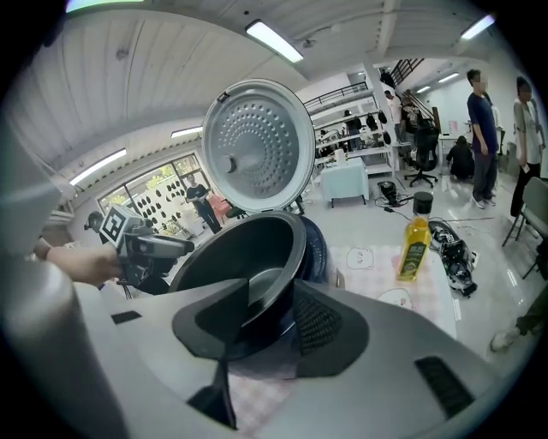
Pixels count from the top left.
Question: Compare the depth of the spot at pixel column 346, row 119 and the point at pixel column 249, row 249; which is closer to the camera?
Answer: I'd say the point at pixel column 249, row 249.

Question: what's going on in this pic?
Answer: A wrist camera looks past the gripper's jaws at an open, empty-looking rice cooker on a checked tablecloth in a busy workshop with people in the background.

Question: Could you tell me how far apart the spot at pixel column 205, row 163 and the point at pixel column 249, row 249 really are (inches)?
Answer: Somewhere around 9.5 inches.

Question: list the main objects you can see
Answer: rice cooker, oil bottle, table, chairs, shelves, people

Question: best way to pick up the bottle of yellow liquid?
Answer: grip around the body, keep it upright

